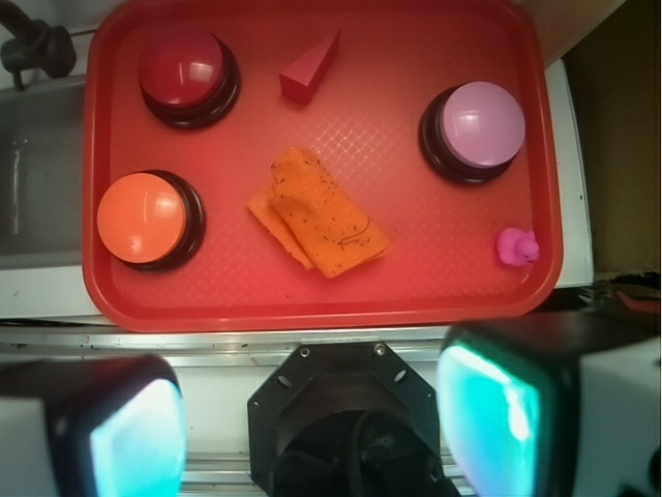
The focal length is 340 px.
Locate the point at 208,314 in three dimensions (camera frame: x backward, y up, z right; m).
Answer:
(-0.280, -0.050, -0.087)

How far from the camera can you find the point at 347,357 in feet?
0.884

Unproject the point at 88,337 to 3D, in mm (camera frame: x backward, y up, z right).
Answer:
(-277, -70, -191)

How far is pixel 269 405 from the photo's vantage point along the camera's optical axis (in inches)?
10.31

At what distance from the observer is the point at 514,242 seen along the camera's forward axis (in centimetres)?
28.6

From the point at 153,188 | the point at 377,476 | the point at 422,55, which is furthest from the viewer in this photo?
the point at 422,55

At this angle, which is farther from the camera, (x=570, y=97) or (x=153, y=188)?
(x=570, y=97)

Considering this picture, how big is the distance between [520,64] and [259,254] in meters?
0.299

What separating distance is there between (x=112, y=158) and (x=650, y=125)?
0.454 metres

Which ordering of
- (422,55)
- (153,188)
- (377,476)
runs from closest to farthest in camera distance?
(377,476), (153,188), (422,55)

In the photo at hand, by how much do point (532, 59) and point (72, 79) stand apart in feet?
1.399

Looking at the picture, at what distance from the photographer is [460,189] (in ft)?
0.977

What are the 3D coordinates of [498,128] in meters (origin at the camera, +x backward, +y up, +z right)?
(-0.267, 0.100, 0.148)

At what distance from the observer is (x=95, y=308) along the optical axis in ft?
0.941

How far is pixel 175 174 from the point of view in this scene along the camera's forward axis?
29.2 centimetres

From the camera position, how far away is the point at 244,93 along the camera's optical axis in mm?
296

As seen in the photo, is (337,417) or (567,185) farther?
(567,185)

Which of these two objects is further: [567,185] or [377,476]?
[567,185]

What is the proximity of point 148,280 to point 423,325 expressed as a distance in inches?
9.24

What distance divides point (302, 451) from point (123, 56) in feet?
1.167

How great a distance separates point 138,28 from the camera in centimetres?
29.7

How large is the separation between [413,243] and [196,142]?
0.208m

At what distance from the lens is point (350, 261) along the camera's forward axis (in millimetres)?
258
